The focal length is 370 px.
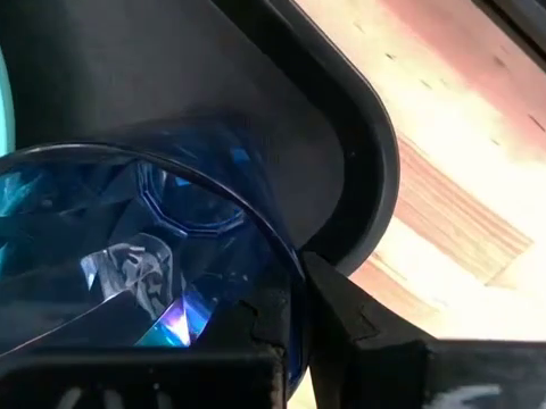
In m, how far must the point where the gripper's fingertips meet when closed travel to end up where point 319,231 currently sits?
0.092

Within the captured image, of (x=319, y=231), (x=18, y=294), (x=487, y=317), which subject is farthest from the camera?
(x=487, y=317)

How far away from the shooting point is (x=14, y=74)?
0.560ft

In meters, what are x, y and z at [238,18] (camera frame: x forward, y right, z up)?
(0.165, -0.016, 0.083)

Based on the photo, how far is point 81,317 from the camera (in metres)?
0.119

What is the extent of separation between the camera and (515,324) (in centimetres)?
22.3

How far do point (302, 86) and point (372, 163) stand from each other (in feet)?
0.167

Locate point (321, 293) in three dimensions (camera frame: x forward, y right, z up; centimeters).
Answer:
(7.8, 1.0, -1.9)

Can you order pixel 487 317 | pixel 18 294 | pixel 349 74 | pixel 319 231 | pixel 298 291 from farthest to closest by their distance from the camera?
pixel 487 317
pixel 319 231
pixel 349 74
pixel 18 294
pixel 298 291

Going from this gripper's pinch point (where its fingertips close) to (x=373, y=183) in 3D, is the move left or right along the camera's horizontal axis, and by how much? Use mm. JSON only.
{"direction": "right", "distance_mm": 44}

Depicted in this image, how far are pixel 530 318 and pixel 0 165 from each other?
270 millimetres

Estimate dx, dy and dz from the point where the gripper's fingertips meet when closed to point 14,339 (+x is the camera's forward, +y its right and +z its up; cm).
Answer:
(0.0, -8.6, -2.3)

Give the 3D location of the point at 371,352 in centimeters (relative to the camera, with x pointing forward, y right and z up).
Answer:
(5.5, 1.5, -2.2)

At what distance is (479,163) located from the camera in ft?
0.626

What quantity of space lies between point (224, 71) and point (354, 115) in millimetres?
64

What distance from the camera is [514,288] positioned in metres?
0.215

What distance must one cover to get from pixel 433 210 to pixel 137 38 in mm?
171

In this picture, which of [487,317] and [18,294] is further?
[487,317]

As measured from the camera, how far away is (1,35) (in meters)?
0.165

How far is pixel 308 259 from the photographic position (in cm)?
9.9

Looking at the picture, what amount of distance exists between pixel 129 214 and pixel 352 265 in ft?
0.400

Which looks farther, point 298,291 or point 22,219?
point 22,219

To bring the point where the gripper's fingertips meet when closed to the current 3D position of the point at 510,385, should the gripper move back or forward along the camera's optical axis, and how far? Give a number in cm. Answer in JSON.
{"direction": "back", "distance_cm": 7.3}

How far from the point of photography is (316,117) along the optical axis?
0.180m

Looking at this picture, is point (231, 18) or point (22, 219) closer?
point (22, 219)

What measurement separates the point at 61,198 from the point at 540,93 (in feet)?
0.701

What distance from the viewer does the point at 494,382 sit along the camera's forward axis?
3.6 centimetres
